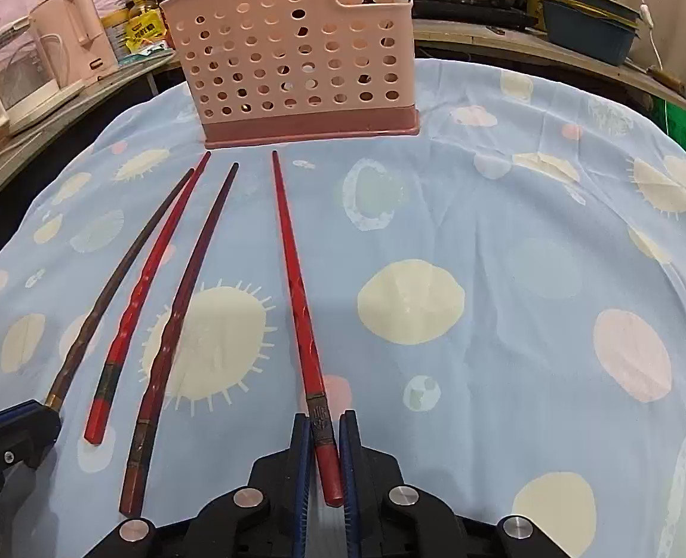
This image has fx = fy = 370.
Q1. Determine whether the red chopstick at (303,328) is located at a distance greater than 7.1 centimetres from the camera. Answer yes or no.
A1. Yes.

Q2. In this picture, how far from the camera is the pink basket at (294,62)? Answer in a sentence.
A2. The camera depth at the pink basket at (294,62) is 23.5 centimetres.

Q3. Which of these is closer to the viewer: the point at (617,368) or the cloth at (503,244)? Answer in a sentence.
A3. Between the point at (617,368) and the cloth at (503,244), the one more in the foreground is the point at (617,368).

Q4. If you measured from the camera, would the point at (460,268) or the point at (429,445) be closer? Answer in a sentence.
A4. Of the point at (460,268) and the point at (429,445), the camera is closer to the point at (429,445).

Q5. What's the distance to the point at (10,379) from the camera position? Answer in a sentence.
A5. From the viewpoint of this photo, the point at (10,379) is 15.0 centimetres away.

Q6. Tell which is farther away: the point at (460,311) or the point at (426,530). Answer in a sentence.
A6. Comparing the point at (460,311) with the point at (426,530), the object at greater depth is the point at (460,311).

